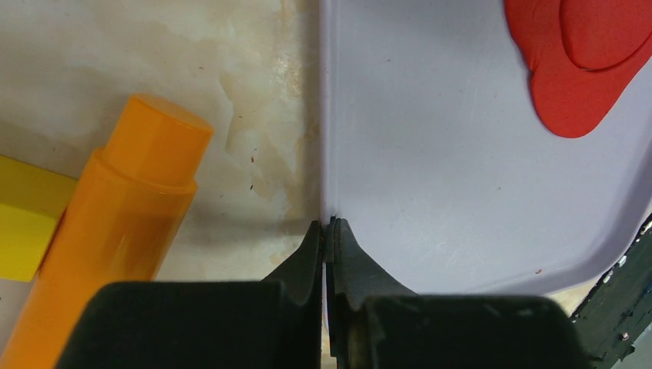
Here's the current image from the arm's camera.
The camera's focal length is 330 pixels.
1. If this image were mirrored left-to-right, would the yellow block located at (37, 190) then be to the left or right of the orange cylinder located at (137, 187)?
right
2. If you flipped this picture across its vertical axis, on which side of the yellow block located at (37, 190) would the orange cylinder located at (137, 187) be: right or left?
left
